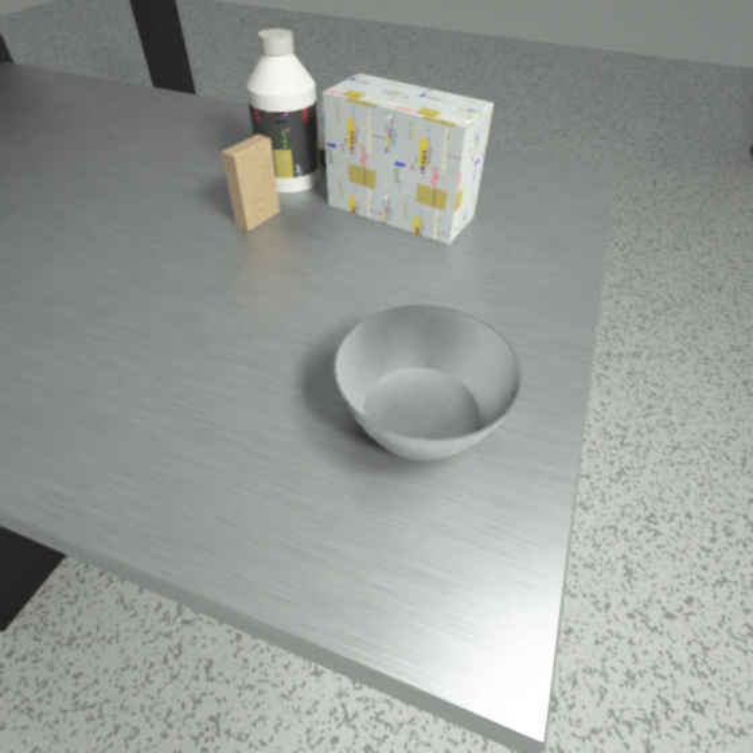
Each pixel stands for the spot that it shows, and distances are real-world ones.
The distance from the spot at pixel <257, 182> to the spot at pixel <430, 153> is 0.16 m.
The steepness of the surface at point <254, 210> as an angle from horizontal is 90 degrees.
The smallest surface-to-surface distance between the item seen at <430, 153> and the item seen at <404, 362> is 0.15 m.
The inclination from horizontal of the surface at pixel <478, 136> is 90 degrees.
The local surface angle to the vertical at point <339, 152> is 0 degrees.
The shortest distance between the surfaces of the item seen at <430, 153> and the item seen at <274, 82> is 0.04 m.
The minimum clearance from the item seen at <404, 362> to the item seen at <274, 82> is 0.26 m.
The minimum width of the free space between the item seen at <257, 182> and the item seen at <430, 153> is 0.05 m.
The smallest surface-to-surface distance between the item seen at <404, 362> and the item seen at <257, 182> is 0.20 m.
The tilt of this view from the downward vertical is 43 degrees.
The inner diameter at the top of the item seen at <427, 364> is 0.11 m.
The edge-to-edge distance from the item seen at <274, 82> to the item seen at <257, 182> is 0.03 m.
